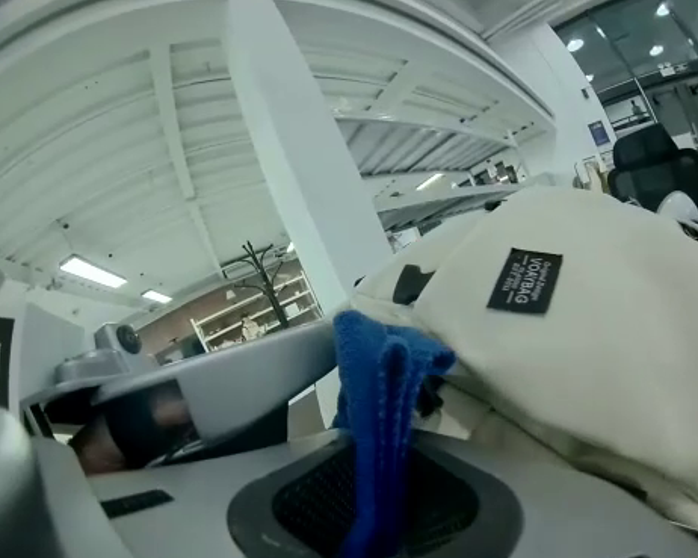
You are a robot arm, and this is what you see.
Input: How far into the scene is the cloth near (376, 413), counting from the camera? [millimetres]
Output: 78 millimetres
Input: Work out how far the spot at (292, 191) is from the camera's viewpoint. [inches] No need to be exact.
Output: 26 inches
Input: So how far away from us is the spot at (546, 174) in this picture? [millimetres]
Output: 3461 millimetres
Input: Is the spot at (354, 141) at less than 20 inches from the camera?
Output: No
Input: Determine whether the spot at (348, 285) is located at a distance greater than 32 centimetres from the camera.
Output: Yes
